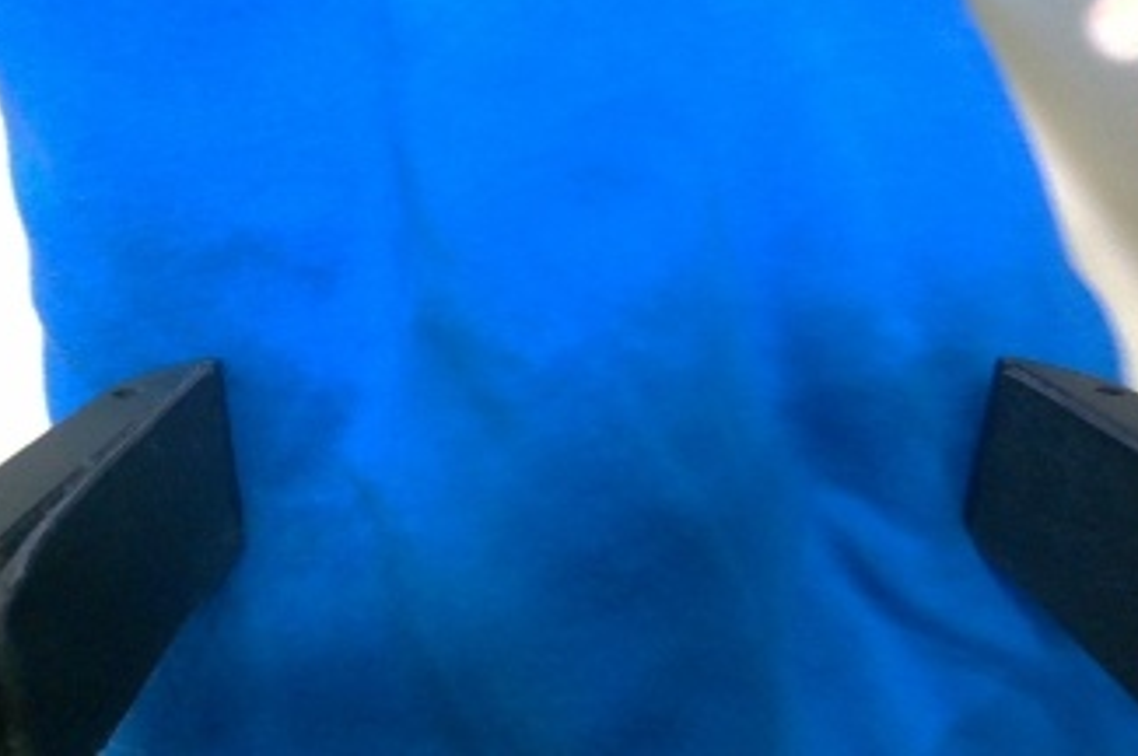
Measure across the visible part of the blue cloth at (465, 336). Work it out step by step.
Physical size ≈ 12.6 cm
Edges: (47, 336), (1108, 336)
Size in the image = 1108 - 47 = 1061 px
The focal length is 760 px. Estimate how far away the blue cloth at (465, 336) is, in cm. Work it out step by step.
Distance from the camera = focal length × physical size / size in the image = 760 × 12.6 / 1061 = 9.0 cm
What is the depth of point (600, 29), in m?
0.090
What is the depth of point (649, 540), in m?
0.086
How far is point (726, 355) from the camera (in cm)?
8.8
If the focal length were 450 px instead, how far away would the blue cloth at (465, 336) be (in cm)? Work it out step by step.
Distance from the camera = focal length × physical size / size in the image = 450 × 12.6 / 1061 = 5.3 cm
